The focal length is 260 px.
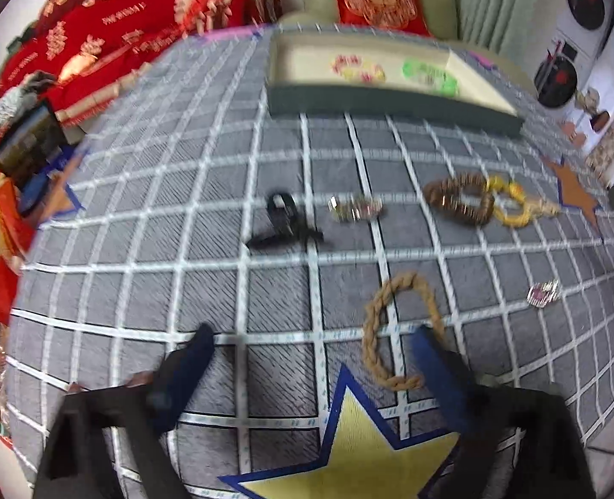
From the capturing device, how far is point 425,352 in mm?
93

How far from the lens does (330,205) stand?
162 mm

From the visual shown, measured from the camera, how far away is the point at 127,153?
196 millimetres

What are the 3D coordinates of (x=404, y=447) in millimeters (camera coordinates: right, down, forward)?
(47, 97, 95)

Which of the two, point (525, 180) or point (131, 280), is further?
point (525, 180)

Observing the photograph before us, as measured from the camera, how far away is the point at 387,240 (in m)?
0.151

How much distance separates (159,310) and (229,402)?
2.51 inches

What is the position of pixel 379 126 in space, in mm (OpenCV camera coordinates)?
(63, -108, 207)

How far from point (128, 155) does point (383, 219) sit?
0.228 m

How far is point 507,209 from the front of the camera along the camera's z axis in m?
0.168

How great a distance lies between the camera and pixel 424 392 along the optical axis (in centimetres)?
10.9

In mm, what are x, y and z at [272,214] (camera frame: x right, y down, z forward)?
(-19, -19, 141)

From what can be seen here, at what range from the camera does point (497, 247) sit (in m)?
0.150

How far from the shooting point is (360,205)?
0.528ft

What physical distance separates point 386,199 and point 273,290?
9.4cm

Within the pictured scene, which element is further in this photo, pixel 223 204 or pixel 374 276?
pixel 223 204

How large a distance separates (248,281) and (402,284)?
0.275ft

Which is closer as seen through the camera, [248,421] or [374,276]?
[248,421]

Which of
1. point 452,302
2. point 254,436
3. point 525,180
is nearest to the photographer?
point 254,436

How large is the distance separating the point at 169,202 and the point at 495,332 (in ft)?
0.747

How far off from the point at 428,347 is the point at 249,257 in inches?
4.05

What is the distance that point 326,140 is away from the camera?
194 mm

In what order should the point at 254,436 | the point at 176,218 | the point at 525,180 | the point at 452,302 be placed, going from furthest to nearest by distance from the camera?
the point at 525,180 → the point at 176,218 → the point at 452,302 → the point at 254,436
